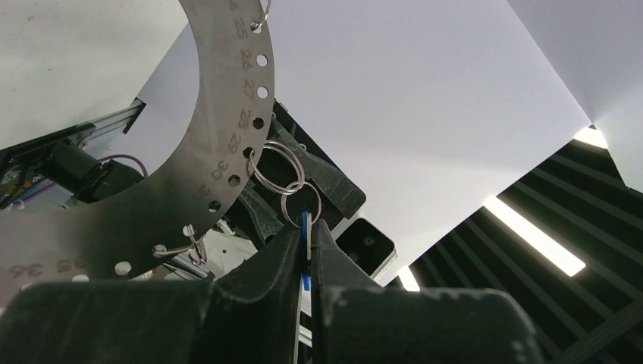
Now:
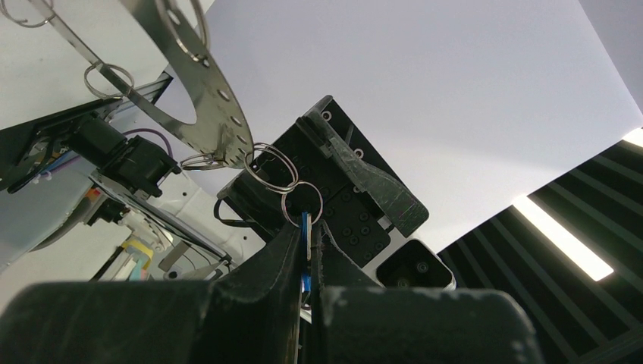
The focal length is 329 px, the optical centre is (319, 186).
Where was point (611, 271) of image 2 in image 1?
[584, 265]
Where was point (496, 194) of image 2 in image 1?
[467, 197]
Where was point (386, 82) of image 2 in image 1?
[353, 97]
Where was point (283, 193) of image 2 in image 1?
moved
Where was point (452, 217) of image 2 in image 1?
[429, 222]
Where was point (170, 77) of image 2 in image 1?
[143, 104]
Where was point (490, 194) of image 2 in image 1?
[460, 197]
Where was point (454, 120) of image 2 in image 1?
[420, 129]
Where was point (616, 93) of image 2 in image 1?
[562, 97]
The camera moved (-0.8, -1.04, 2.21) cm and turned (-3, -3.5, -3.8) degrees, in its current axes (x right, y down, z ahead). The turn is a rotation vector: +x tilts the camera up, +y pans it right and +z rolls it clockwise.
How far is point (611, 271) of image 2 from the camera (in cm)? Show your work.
Same point in image 1: (584, 265)
Lens distortion: small
Corrected for the turn = (584, 265) rotated by (3, 3.5, 3.8) degrees = (609, 269)
Shift in x = 609 − 611 = -2 px, too small to triangulate
Depth ≈ 173.7 cm
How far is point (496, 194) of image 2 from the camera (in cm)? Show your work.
Same point in image 1: (467, 197)
Lens distortion: small
Corrected for the turn = (467, 197) rotated by (3, 3.5, 3.8) degrees = (491, 191)
Shift in x = 491 − 496 = -5 px, too small to triangulate
Depth ≈ 88.8 cm
